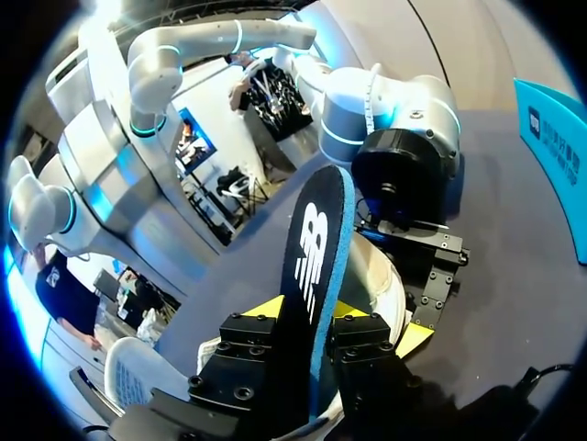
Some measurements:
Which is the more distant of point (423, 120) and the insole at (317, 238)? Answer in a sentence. Point (423, 120) is deeper.
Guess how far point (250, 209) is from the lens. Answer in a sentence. It's about 248.8 cm away.
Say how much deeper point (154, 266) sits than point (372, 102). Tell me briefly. 34.5 cm behind.
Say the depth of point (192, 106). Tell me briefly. 206.6 cm, roughly.
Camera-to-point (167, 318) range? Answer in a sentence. It's about 166.8 cm away.
